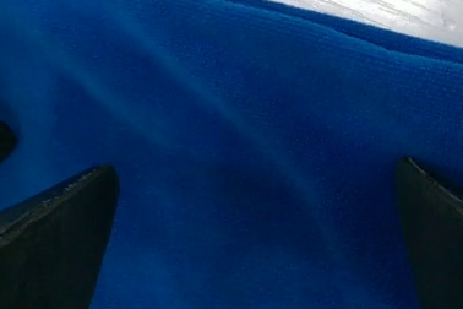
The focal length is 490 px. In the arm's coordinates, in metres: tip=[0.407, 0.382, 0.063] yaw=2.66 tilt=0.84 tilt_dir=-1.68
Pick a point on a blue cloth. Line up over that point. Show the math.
Blue cloth: at (254, 122)
Spot straight below the gripper: (260, 163)
Offset right in the image ≈ -0.001 m
Offset up in the image ≈ 0.014 m
Image right, in the arm's axes = (cos(yaw), sin(yaw)) = (cos(2.66), sin(2.66)) = (-0.886, 0.463)
Image up, in the arm's axes = (-sin(yaw), cos(yaw)) = (-0.463, -0.886)
Move = offset right · image right + offset up · image up = -0.001 · (-0.886, 0.463) + 0.014 · (-0.463, -0.886) = (-0.006, -0.013) m
Goal = tip + move = (0.407, 0.382) + (-0.006, -0.013) = (0.401, 0.369) m
Distance to move = √((-0.006)² + (-0.013)²) = 0.014 m
Lined up already (within 0.02 m)? 0.014 < 0.02, so yes
